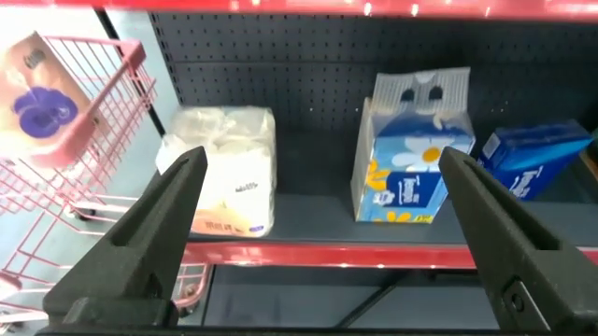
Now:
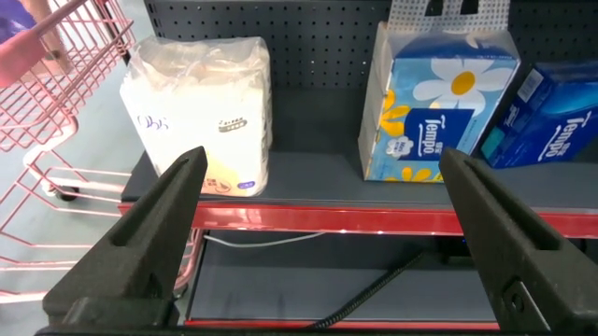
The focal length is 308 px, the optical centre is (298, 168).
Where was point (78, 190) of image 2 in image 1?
[95, 213]
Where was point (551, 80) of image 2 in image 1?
[506, 145]
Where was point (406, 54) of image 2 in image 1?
[385, 134]
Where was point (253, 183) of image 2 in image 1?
[262, 227]
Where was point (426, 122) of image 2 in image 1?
[404, 180]
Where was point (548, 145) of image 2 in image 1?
[510, 190]
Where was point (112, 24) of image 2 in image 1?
[138, 82]
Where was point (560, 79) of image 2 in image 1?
[513, 144]
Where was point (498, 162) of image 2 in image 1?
hidden
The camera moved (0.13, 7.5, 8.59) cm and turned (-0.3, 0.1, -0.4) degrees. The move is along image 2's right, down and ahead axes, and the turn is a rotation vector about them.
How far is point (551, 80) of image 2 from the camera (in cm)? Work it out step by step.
Match in image 1: (506, 145)
Lens distortion: small
Corrected for the turn = (506, 145) rotated by (0.3, -0.1, 0.4) degrees = (505, 145)
Parallax in y = 145 - 80 = 65 px
Pixels from centre = 145 - 168 = -23 px
Depth = (focal length · move down - pixels from centre · move ahead) / parallax = (308 · 7.5 - (-23) · 8.59) / 65 = (2310 - (-197.57)) / 65 = 2507.57 / 65 = 38.6 cm
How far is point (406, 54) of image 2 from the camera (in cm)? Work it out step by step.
Match in image 1: (385, 134)
Lens distortion: small
Corrected for the turn = (385, 134) rotated by (0.3, -0.1, 0.4) degrees = (385, 133)
Parallax in y = 133 - 54 = 79 px
Pixels from centre = 133 - 168 = -35 px
Depth = (focal length · move down - pixels from centre · move ahead) / parallax = (308 · 7.5 - (-35) · 8.59) / 79 = (2310 - (-300.65)) / 79 = 2610.65 / 79 = 33.0 cm
